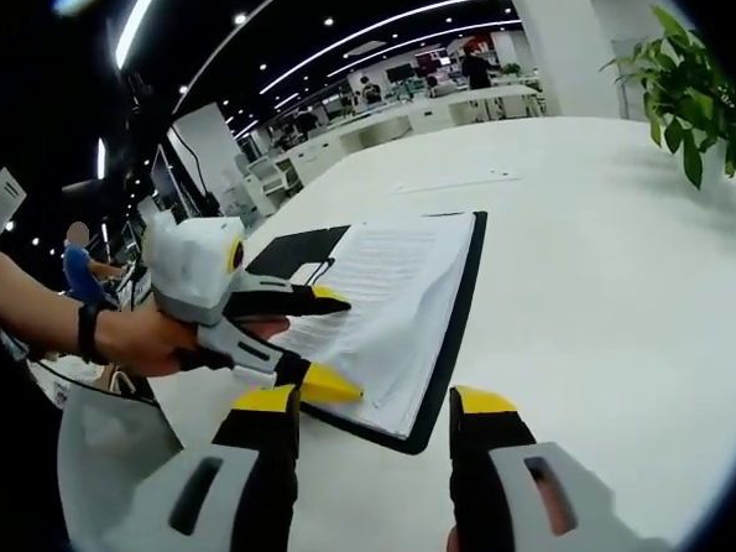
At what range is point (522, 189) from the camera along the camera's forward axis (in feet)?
1.165

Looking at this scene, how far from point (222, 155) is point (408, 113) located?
3531 millimetres

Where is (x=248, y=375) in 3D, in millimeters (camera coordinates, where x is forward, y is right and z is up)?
(161, -84, -70)

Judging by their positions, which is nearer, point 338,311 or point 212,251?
point 212,251

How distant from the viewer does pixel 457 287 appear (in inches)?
10.00

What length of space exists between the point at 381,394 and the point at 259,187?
143.65 inches

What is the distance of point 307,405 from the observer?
22.0 centimetres

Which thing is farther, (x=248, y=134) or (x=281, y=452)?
(x=248, y=134)

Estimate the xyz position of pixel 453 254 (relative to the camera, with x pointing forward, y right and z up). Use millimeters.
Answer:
(291, 99, 25)

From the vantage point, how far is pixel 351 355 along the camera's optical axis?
234 mm

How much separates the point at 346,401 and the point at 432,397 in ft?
0.216

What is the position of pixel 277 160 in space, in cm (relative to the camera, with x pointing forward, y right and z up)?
(299.6, -116.0, 149.1)

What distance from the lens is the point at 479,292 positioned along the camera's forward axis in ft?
0.800

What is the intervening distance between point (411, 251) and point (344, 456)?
0.243m

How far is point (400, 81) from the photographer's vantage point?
4447 millimetres

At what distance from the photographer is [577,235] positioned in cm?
23.7

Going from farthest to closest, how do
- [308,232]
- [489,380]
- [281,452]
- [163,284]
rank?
1. [308,232]
2. [489,380]
3. [163,284]
4. [281,452]

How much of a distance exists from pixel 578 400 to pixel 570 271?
137 mm

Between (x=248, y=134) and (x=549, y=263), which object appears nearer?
(x=549, y=263)

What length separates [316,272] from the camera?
38.3 cm

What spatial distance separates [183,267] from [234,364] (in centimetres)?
7.6

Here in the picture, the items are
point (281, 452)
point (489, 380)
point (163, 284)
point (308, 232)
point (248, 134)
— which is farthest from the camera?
point (248, 134)

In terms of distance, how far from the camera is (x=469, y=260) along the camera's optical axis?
0.283 meters
